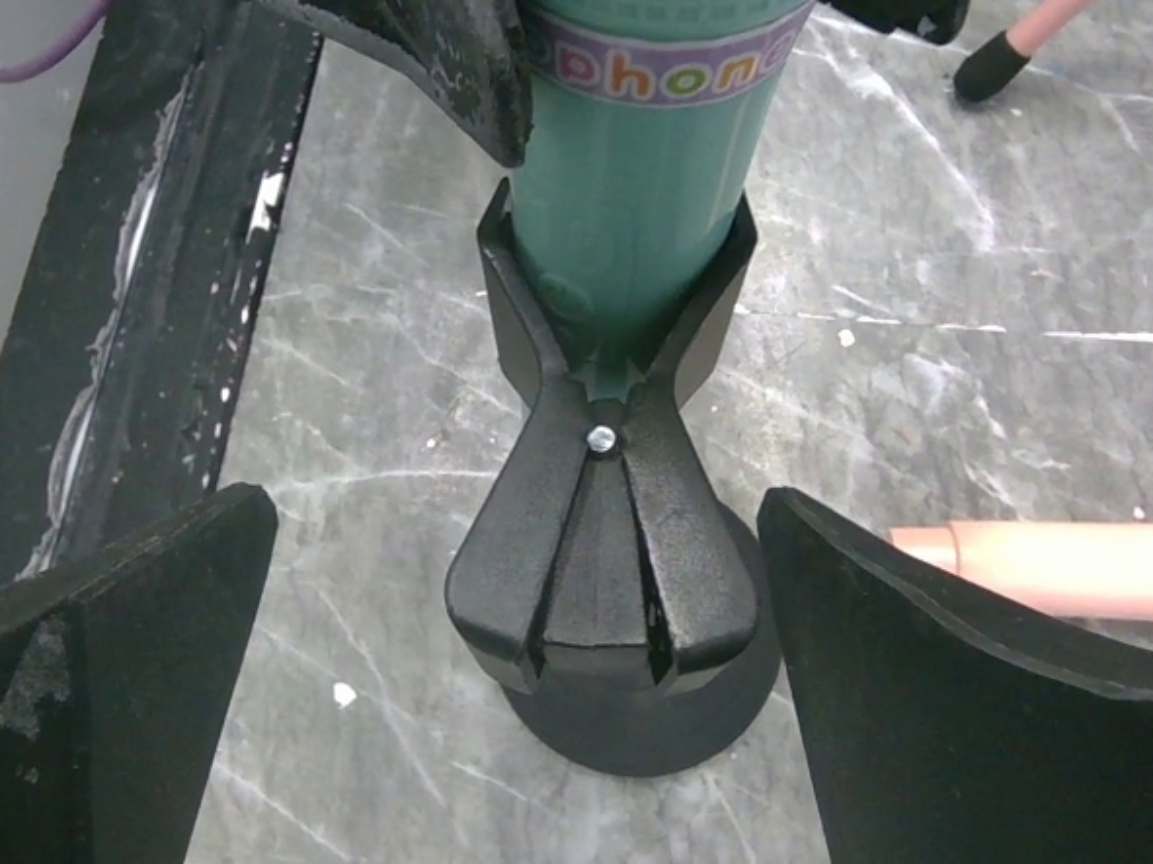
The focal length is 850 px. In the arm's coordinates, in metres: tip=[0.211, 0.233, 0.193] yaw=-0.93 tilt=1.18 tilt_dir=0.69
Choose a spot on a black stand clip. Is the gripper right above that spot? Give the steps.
Black stand clip: pixel (599, 527)
Where the gripper would land: (593, 599)
Gap right in the image ≈ 0.018 m
Gap up in the image ≈ -0.009 m, after correcting for the viewing angle (in raw pixels, the point is above the landing spot)
Image right, in the arm's axes = (cos(yaw), sin(yaw)) = (cos(-0.93), sin(-0.93)) = (0.598, -0.802)
Image up, in the arm's axes = (-sin(yaw), cos(yaw)) = (0.802, 0.598)
Move = gap right × image right + gap up × image up = 0.018 × (0.598, -0.802) + (-0.009) × (0.802, 0.598) = (0.004, -0.020) m
Target = tip + move = (0.211, 0.233) + (0.004, -0.020) = (0.215, 0.213) m
Length of the move = √(0.004² + (-0.020)²) = 0.02040 m
Lined up (within 0.02 m)? 0.02040 ≥ 0.02, so no
